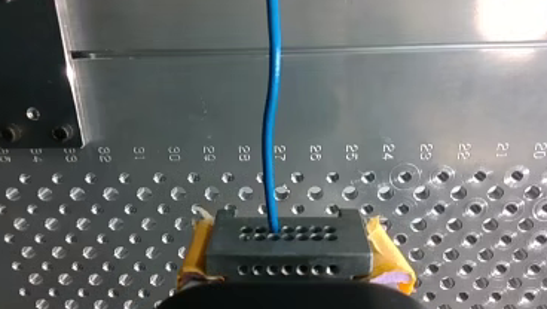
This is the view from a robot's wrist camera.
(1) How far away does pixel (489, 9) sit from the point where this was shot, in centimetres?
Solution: 21.8 cm.
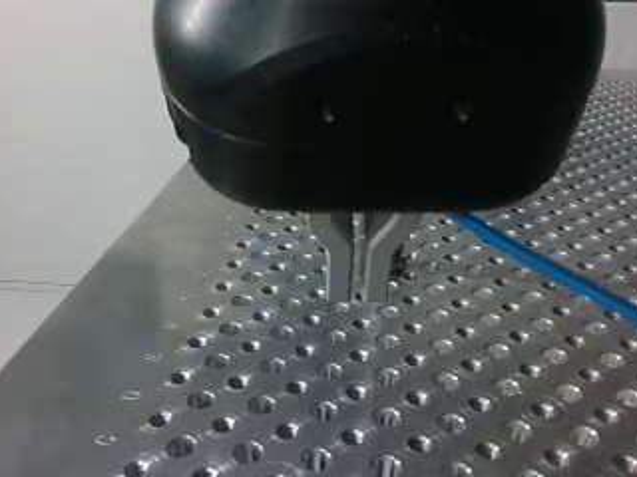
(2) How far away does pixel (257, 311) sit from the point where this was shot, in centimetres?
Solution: 24.3 cm.
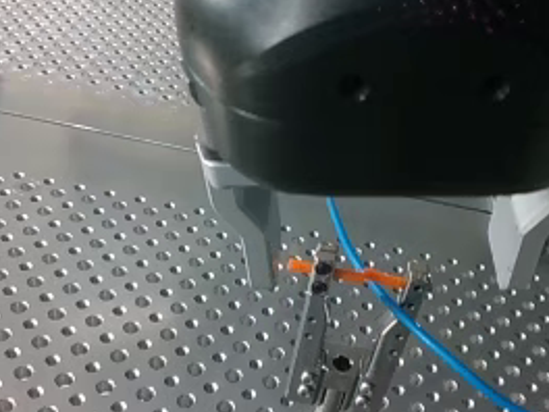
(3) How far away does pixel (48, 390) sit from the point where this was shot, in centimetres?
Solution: 31.7 cm.
